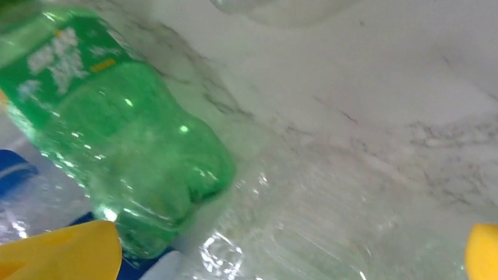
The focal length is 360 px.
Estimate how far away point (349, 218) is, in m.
0.182
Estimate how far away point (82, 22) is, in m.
0.156
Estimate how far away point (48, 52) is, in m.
0.147
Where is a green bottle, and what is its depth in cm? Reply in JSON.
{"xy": [100, 129], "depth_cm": 14.6}
